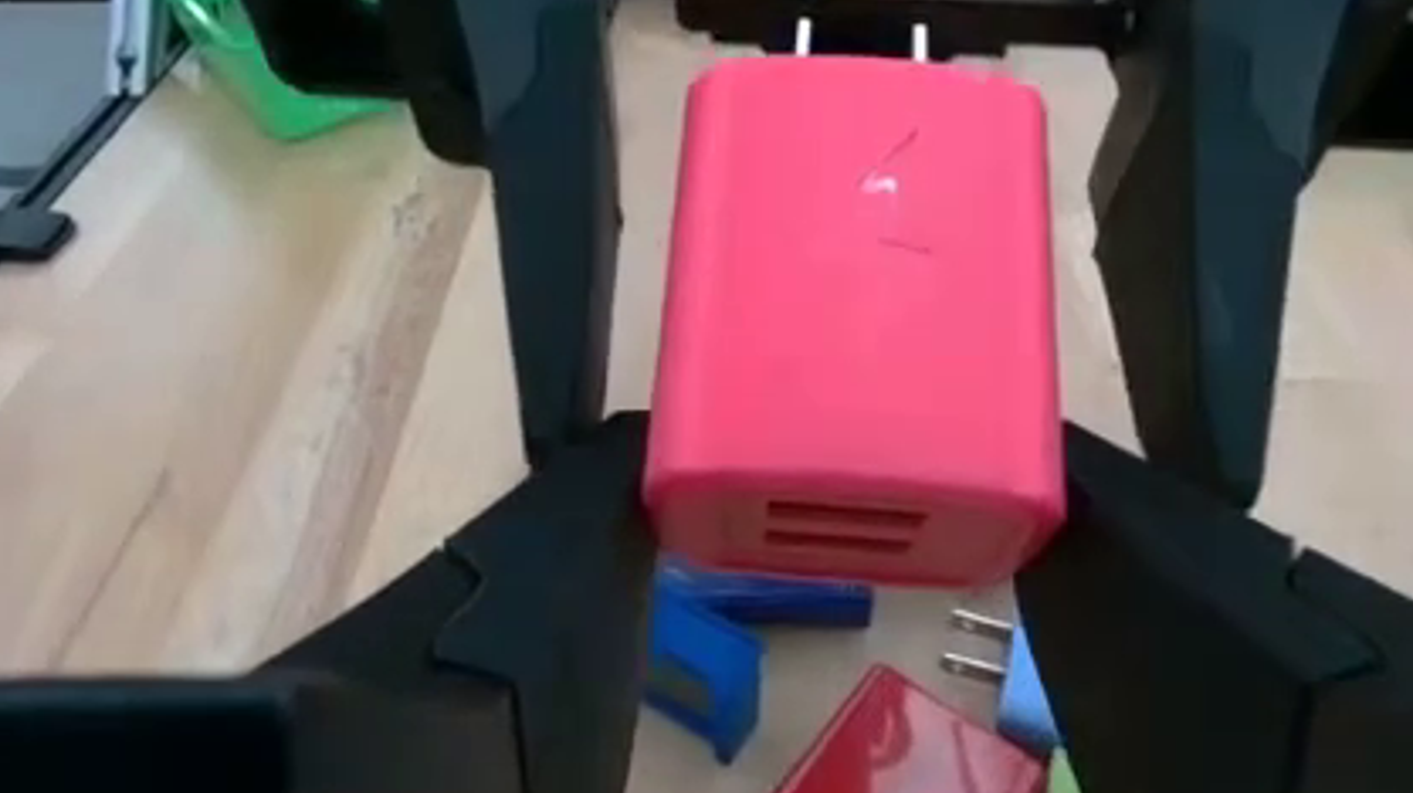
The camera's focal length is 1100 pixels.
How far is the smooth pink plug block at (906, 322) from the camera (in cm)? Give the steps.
Physical span ≈ 2.9 cm
Opposite edges: (664, 301), (1052, 336)
Span in pixels = sqrt((1052 - 664)^2 + (336 - 301)^2) = 390 px
Depth = focal length * physical span / span in pixels = 1100 * 2.9 / 390 = 8.2 cm
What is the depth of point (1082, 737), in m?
0.087
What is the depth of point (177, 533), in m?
0.322
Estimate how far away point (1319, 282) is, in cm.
40.4
